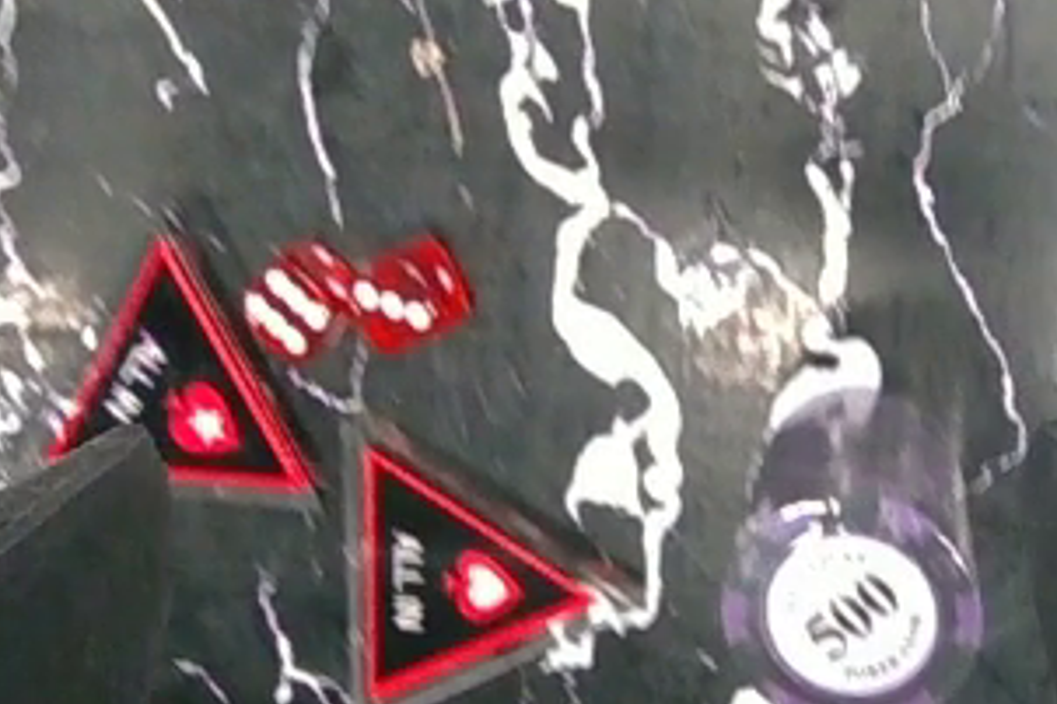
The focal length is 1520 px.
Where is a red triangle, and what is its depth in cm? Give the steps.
Pixel: (176, 383)
Endpoints: (105, 341), (293, 427)
Apparent size = √((293 − 105)² + (427 − 341)²) = 207 px
Real size ≈ 4.3 cm
Depth = focal length × real size ÷ apparent size = 1520 × 4.3 ÷ 207 = 31.6 cm
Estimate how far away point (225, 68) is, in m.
0.308
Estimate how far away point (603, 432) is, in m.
0.307
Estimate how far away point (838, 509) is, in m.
0.241
